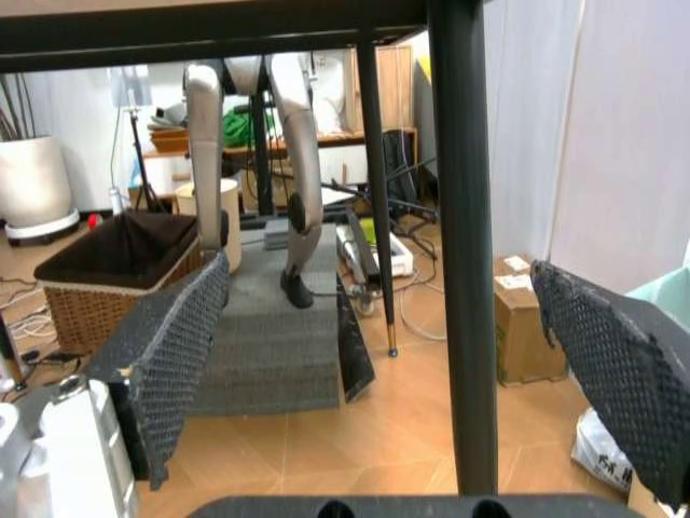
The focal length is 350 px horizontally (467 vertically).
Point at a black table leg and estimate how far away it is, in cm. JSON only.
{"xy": [456, 21], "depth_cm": 27.9}
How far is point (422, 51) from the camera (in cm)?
233.1
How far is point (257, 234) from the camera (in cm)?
183.1
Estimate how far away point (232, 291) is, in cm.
134.2
